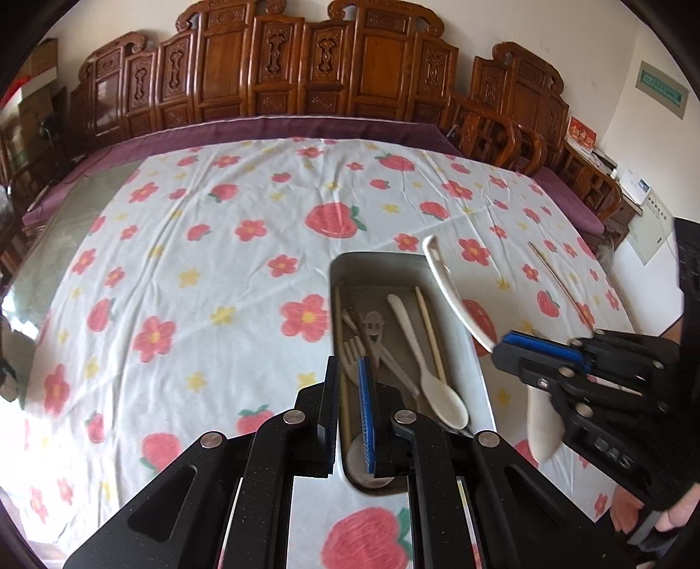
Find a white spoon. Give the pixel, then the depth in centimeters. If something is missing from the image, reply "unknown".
<420, 355>, 25.2 cm
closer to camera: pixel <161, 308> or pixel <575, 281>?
Of pixel <161, 308> and pixel <575, 281>, the shallower in depth is pixel <161, 308>.
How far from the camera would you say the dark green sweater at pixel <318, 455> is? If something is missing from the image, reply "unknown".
unknown
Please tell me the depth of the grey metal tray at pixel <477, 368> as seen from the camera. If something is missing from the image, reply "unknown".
Relative to the camera, the grey metal tray at pixel <477, 368> sits at a depth of 20.4 cm.
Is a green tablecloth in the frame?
no
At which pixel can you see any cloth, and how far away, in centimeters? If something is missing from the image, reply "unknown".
<196, 272>, 28.5 cm
